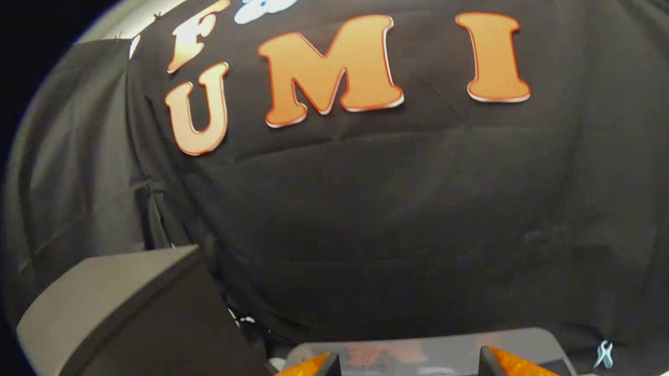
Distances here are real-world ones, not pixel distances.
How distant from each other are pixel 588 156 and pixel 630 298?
2.065 feet

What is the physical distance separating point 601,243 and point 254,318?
1.41m

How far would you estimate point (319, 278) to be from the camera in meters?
0.86

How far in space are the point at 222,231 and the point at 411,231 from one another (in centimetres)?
67.8

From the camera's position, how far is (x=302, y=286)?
0.90 meters

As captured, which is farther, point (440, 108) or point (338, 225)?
point (338, 225)

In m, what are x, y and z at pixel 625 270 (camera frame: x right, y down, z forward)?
(0.902, 0.252, 0.481)

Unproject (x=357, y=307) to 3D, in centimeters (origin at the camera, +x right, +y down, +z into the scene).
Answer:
(6.1, 44.4, 84.0)

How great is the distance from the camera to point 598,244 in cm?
53.1

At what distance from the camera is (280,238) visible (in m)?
0.87

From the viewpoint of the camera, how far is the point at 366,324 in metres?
0.85

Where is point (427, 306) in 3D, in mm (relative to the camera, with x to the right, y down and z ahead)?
(274, 417, 754)

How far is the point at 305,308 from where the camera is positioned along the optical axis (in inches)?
36.56

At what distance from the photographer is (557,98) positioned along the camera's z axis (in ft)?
1.77

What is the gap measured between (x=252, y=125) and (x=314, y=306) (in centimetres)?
71.3

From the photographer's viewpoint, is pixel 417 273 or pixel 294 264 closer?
pixel 417 273

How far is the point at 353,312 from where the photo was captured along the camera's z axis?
0.85 m

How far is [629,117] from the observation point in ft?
1.46

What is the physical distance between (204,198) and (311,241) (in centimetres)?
46.2

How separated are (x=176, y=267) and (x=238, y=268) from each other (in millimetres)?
831
